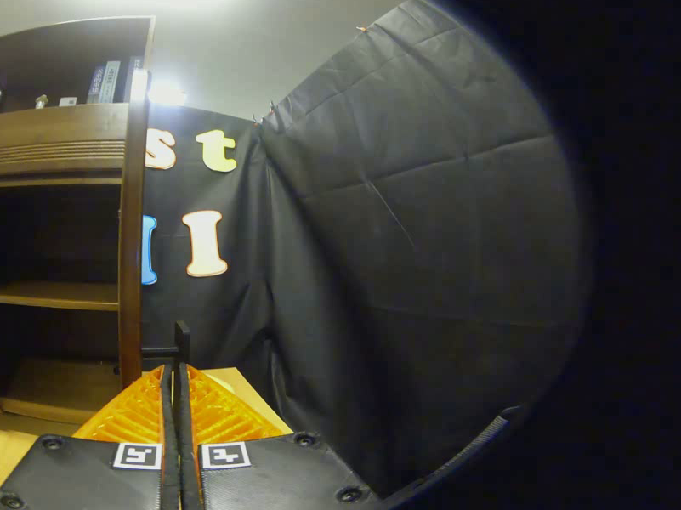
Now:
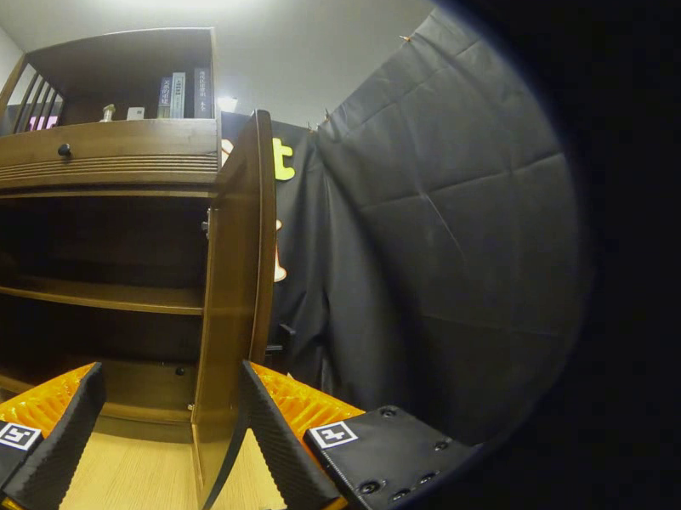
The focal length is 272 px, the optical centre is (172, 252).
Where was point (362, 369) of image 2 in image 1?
[313, 363]
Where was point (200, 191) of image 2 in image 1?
[115, 177]
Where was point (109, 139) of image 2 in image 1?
[28, 127]
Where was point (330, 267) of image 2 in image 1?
[272, 259]
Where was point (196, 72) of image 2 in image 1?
[131, 60]
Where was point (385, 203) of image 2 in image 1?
[329, 192]
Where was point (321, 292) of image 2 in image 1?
[264, 285]
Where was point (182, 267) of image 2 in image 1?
[110, 260]
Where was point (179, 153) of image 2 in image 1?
[96, 138]
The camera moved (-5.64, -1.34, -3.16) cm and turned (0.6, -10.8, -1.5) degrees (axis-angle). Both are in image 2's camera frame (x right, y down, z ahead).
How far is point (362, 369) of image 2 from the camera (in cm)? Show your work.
Same point in image 1: (313, 363)
Lens distortion: too large to triangulate
Depth ≈ 70.2 cm
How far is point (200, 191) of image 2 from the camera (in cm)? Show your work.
Same point in image 1: (115, 177)
Lens distortion: too large to triangulate
Depth ≈ 45.6 cm
